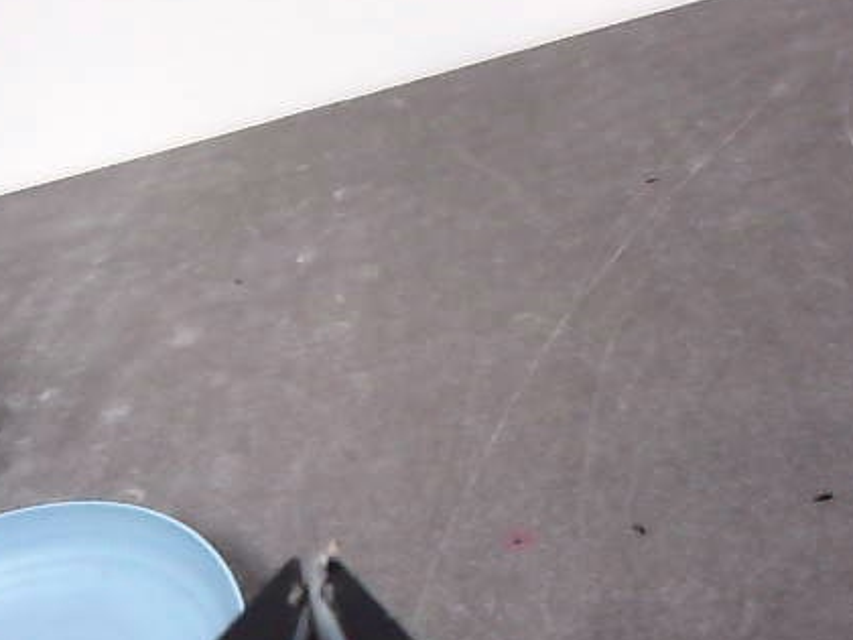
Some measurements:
**Question:** State which way the plate located at [23, 630] must move sideways for it to be horizontally centred in the photo. Answer in JSON.
**Answer:** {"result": "right"}

**Question:** To narrow the gap to the plate located at [23, 630], which vertical direction should the gripper move in the picture? Answer in JSON.
**Answer:** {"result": "down"}

